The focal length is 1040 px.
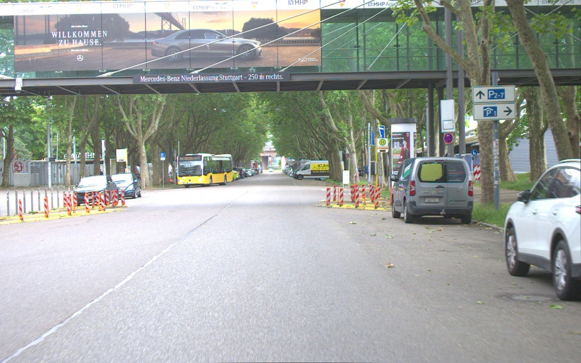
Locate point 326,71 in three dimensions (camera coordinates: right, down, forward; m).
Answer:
(1.47, -4.14, 40.54)

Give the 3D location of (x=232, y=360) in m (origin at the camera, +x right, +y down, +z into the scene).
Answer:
(-0.45, 1.46, 8.32)

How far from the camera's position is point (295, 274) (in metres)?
14.8

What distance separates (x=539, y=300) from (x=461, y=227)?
13990 mm

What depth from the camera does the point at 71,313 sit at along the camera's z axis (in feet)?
36.3

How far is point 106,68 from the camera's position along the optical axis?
40436 millimetres

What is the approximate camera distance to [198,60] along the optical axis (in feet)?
132

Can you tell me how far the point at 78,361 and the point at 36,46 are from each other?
33.7m

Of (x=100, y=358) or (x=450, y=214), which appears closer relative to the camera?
(x=100, y=358)

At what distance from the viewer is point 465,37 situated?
3991 centimetres

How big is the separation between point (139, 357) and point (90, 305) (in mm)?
3515

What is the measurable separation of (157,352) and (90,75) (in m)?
36.9

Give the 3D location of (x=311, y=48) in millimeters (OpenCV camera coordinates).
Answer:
(891, -5019, 40400)

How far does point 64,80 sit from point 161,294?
1128 inches

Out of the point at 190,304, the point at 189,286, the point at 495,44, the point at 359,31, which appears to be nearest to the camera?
the point at 190,304

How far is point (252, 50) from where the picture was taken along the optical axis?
40.4 metres

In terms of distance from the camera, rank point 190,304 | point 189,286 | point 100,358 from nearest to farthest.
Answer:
1. point 100,358
2. point 190,304
3. point 189,286

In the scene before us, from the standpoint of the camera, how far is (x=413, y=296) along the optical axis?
1236 cm

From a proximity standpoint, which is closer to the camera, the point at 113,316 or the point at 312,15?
the point at 113,316

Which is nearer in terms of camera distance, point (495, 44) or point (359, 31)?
point (495, 44)

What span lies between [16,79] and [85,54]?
2819mm

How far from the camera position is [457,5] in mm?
34151

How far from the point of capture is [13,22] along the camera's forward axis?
145 ft
